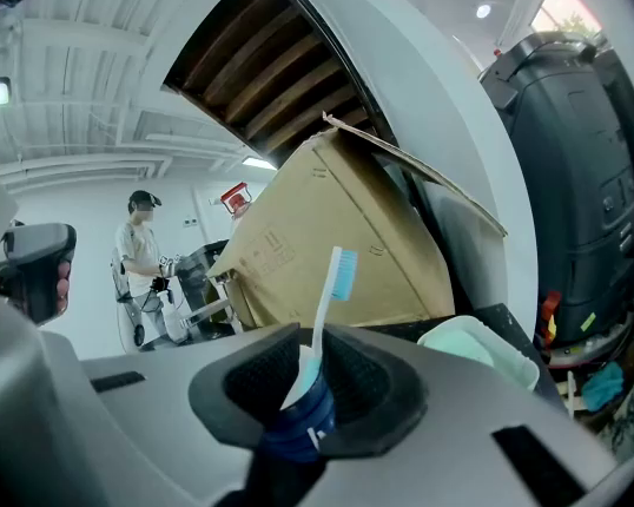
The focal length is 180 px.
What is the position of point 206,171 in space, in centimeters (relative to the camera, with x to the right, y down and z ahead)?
(-188.3, -137.4, 255.8)

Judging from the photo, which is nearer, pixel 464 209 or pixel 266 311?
pixel 266 311

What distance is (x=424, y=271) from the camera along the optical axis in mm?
238

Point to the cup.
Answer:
[298,423]

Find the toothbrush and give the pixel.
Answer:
[323,317]

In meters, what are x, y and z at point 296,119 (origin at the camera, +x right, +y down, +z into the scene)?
(-0.210, -1.372, 1.543)

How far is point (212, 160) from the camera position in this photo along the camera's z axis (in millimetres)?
2503

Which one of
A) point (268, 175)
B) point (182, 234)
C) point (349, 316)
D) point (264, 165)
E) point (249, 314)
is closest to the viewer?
point (349, 316)

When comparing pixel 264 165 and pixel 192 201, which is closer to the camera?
pixel 192 201

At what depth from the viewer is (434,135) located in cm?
51.5

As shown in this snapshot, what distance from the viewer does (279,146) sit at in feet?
5.862

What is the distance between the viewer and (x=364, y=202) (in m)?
0.209

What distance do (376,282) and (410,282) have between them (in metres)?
0.047

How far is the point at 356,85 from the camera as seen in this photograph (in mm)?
1179

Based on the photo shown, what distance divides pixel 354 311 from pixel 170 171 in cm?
315.7

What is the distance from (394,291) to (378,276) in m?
0.032

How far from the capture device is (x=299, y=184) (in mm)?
228

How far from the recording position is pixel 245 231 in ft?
1.072

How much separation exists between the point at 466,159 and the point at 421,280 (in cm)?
40.4
